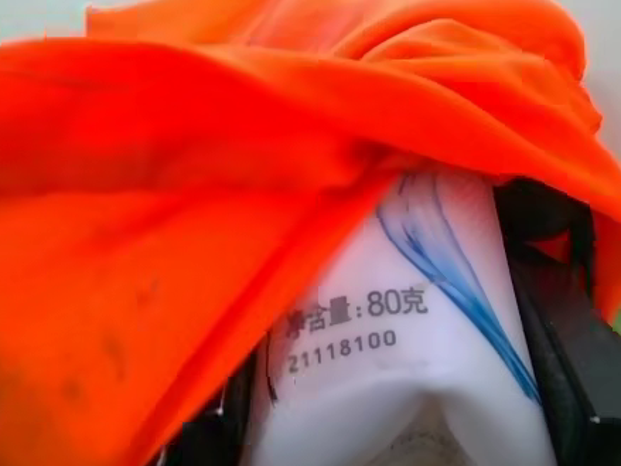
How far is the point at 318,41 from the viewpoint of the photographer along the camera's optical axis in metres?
0.10

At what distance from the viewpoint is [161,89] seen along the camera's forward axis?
0.06 meters

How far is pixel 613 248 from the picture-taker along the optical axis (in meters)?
0.08

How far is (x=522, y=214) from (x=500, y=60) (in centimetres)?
2.2

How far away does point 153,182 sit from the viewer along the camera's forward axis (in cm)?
6.4

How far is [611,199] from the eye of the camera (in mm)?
73

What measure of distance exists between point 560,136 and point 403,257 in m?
0.03

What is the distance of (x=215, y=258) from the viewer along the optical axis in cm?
6.0

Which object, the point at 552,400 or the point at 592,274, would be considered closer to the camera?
the point at 552,400

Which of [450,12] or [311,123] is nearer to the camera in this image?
[311,123]

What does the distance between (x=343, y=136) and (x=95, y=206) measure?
0.097ft

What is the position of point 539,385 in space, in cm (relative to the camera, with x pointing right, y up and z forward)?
(2.5, -1.7, 6.1)

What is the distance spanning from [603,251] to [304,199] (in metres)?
0.05

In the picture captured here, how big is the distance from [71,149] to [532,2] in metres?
0.09

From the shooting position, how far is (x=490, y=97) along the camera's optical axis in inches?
2.75

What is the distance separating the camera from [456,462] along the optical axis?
0.06 meters

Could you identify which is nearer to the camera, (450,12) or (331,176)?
(331,176)

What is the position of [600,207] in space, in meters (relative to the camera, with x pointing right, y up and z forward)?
(0.038, 0.003, 0.074)

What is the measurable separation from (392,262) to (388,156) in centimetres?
1.4

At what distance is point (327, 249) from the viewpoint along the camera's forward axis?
6.3cm

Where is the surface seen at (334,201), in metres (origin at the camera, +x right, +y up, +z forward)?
(0.003, 0.004, 0.064)
